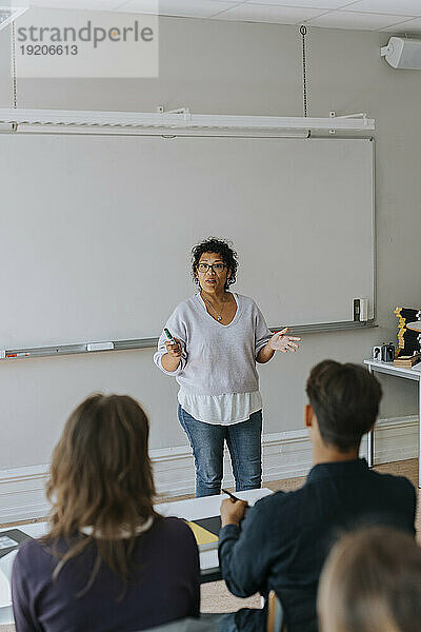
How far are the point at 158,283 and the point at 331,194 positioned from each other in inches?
50.9

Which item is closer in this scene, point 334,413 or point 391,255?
point 334,413

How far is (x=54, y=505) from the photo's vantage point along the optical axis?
1.71 metres

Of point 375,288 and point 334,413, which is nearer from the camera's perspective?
point 334,413

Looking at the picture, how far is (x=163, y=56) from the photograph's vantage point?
185 inches

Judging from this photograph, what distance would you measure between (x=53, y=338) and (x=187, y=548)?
2.90 m

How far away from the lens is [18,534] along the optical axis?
2.50 m

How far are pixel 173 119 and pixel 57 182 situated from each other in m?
0.76

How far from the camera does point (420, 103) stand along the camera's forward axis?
18.1 ft

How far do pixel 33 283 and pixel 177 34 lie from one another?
164 cm

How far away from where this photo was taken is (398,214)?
5480 mm

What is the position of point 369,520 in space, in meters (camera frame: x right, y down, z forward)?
(0.35, 0.45, 1.82)

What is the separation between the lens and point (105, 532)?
1643 mm

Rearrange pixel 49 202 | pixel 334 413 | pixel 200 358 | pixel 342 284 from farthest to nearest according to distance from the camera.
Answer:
pixel 342 284 → pixel 49 202 → pixel 200 358 → pixel 334 413

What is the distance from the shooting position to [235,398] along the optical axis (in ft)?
12.1

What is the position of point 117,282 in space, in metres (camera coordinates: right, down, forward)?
(-0.52, -0.19, 4.66)

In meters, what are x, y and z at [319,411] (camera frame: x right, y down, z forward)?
(0.25, 0.22, 1.93)

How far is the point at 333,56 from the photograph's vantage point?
17.0 feet

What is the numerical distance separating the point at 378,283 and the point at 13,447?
255 centimetres

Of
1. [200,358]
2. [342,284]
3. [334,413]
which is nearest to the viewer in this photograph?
[334,413]

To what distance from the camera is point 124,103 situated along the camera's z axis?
15.2 feet

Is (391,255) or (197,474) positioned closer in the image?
(197,474)

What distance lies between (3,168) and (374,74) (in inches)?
97.1
